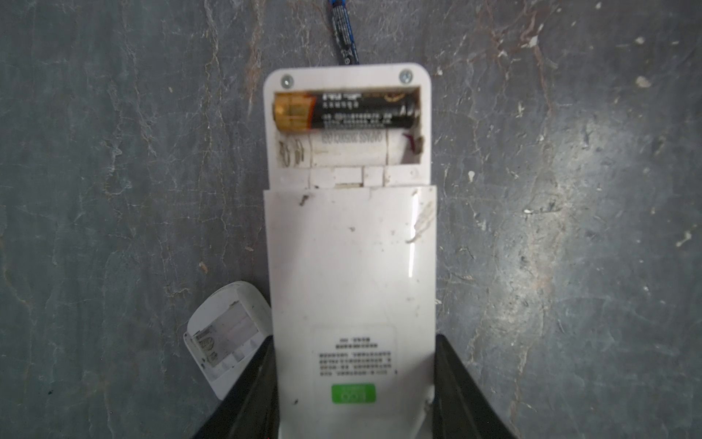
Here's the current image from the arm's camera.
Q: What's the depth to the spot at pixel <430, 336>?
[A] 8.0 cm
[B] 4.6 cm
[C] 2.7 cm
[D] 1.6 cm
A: [A]
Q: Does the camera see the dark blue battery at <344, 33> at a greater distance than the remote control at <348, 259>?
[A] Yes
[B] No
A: [A]
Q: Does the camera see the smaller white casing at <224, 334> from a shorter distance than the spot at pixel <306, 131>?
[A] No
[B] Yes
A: [A]
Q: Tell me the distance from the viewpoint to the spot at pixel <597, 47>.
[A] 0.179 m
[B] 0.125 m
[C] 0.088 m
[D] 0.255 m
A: [B]
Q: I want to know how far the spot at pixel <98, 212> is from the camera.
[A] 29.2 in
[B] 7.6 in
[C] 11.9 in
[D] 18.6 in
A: [B]
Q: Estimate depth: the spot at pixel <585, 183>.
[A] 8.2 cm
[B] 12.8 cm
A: [B]
